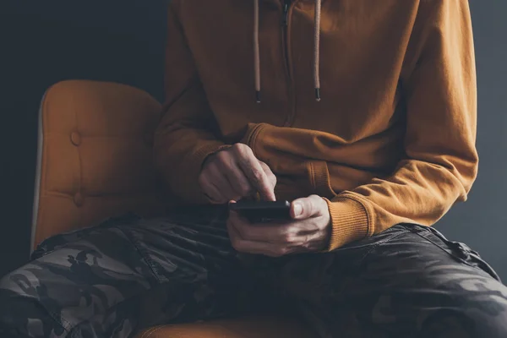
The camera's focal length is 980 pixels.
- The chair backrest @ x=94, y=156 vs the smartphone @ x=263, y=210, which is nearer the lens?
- the smartphone
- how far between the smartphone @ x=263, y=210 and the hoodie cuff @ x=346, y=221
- 12 cm
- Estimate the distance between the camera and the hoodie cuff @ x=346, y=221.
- 127 cm
